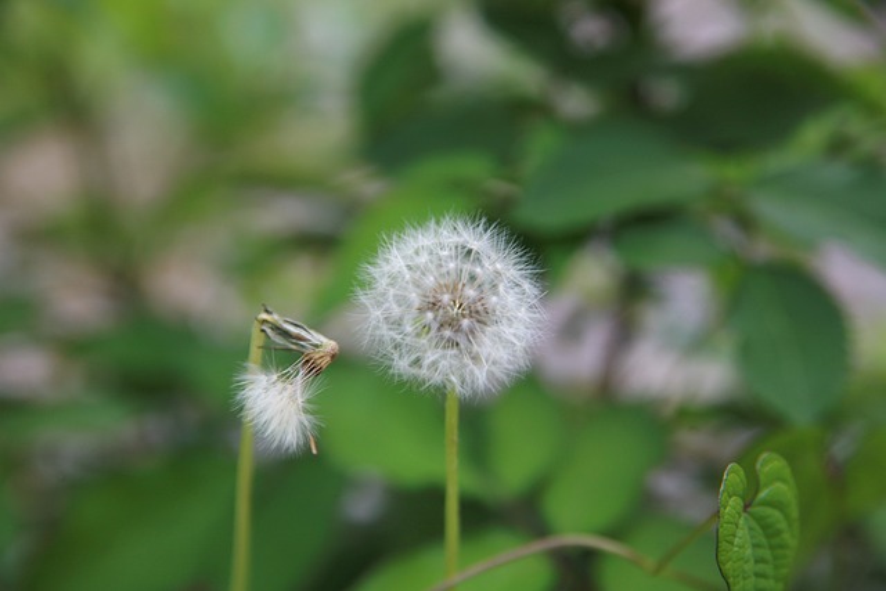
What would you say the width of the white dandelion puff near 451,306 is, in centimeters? Around 4.2 centimeters across.
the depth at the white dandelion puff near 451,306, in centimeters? 33.5 centimeters.
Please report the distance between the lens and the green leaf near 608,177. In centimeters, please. It's roughly 45.9 centimeters from the lens.
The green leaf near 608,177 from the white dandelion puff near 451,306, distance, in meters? That's roughly 0.139 meters.
